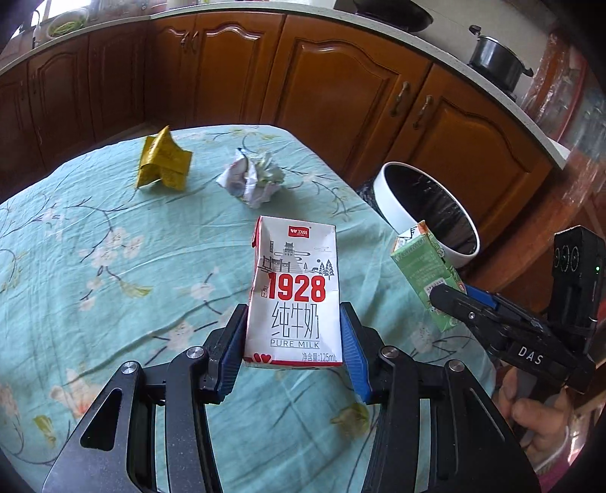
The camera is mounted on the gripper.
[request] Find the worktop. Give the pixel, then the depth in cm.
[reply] (113, 247), 17cm
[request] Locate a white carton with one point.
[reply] (294, 292)
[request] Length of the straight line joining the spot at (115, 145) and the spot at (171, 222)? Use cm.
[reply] 21cm.
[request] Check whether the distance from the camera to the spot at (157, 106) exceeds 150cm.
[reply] No.
